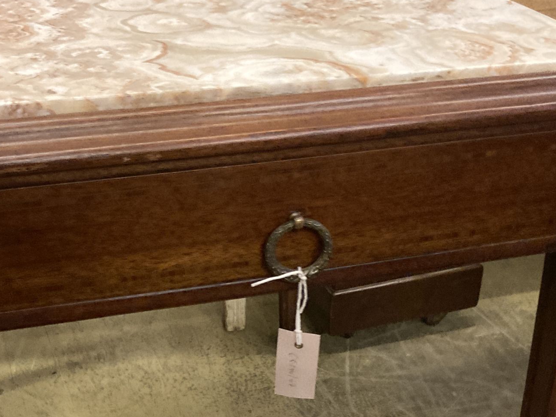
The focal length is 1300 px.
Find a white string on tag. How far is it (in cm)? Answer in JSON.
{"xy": [299, 295], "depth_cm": 89.7}
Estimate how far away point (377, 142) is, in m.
0.832
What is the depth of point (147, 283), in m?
0.845
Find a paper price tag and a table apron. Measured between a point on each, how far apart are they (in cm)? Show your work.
Paper price tag: at (297, 364), depth ~ 91.9 cm
Table apron: at (233, 226), depth ~ 84.0 cm
Offset in the image plane ~ 9.7 cm
Depth offset = 91.9 - 84.0 = 7.9 cm
Straight-line distance = sqrt(offset in the image plane**2 + depth offset**2) = sqrt(9.7**2 + 7.9**2) = 12.5 cm
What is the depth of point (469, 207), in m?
0.882
